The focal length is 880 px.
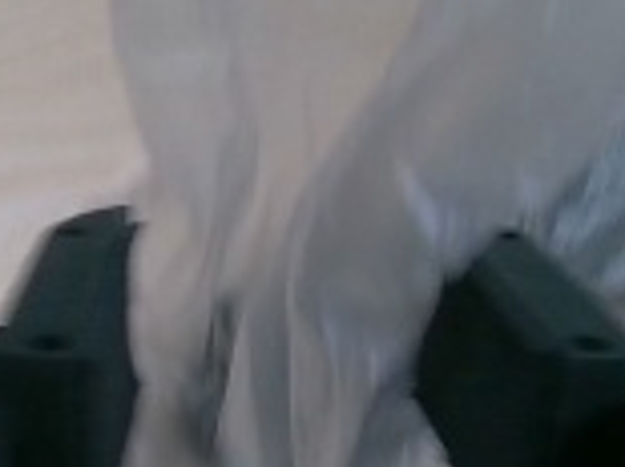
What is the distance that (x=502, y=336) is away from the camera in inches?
3.56

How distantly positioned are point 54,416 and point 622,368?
5.2 centimetres

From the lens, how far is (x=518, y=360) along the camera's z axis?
87 millimetres

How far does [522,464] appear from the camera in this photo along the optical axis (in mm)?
85

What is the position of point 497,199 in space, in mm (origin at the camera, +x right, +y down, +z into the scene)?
(23, -4, 116)

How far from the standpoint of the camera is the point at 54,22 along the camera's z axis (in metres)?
0.29

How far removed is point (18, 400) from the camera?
3.00 inches

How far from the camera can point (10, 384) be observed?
7.6 centimetres

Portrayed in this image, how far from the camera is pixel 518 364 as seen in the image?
0.09m

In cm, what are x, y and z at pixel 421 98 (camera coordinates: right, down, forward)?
(1.3, -1.7, 11.2)

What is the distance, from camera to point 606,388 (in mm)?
82

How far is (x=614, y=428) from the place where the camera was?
8.2 centimetres

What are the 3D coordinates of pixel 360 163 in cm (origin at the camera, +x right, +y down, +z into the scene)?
(0.6, -0.9, 11.3)
